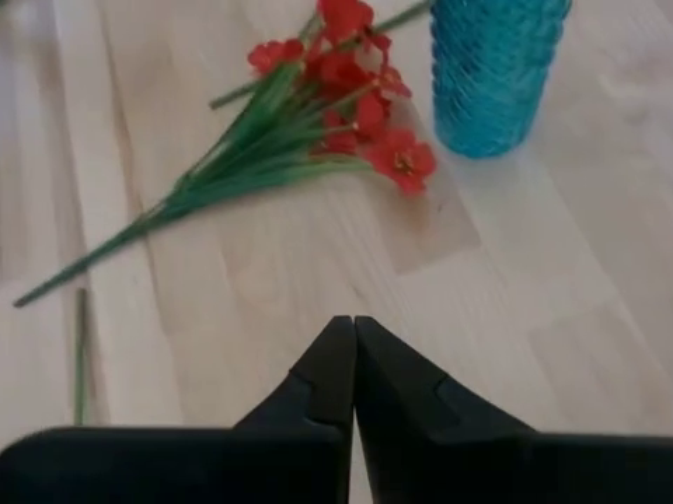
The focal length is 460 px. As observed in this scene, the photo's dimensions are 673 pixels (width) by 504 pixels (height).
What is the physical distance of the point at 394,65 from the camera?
0.289 m

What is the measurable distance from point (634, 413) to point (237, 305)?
8.05 inches

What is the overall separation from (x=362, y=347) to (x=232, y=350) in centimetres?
18.7

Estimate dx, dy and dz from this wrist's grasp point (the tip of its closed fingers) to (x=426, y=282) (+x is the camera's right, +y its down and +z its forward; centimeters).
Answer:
(4.3, -0.3, 13.6)

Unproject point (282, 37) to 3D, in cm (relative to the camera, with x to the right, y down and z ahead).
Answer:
(-3.8, -15.0, 31.6)

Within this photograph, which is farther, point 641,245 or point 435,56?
point 641,245

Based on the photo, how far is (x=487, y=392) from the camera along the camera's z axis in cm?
22.4

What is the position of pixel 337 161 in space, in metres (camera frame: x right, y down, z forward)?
(0.000, -0.054, 0.275)

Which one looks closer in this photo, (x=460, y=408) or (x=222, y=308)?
(x=460, y=408)

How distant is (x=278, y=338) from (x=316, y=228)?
0.067 m

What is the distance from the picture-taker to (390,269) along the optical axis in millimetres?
252

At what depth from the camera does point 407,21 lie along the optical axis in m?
0.297

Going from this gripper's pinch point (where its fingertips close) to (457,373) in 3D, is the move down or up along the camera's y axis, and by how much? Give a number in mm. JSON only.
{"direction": "down", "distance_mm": 41}

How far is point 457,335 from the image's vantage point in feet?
0.769

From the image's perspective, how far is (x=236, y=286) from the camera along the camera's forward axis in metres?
0.269

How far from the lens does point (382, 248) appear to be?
10.09 inches

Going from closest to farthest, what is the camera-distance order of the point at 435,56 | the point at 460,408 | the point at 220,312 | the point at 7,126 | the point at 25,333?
the point at 460,408
the point at 435,56
the point at 220,312
the point at 25,333
the point at 7,126

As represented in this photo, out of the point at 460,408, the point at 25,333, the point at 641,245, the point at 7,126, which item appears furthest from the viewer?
the point at 7,126

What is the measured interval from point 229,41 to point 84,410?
26.8cm

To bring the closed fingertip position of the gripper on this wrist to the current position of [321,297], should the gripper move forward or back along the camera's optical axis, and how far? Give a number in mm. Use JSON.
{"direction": "forward", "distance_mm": 146}

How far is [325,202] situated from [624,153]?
0.528 ft

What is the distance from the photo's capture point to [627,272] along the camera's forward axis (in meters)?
0.227

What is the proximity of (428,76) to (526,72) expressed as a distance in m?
0.096

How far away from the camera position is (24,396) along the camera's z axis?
279 millimetres

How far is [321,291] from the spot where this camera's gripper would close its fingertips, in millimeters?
148

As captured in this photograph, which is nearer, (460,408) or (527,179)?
(460,408)

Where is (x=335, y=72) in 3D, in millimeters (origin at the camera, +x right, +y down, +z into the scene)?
(-1, -104, 262)
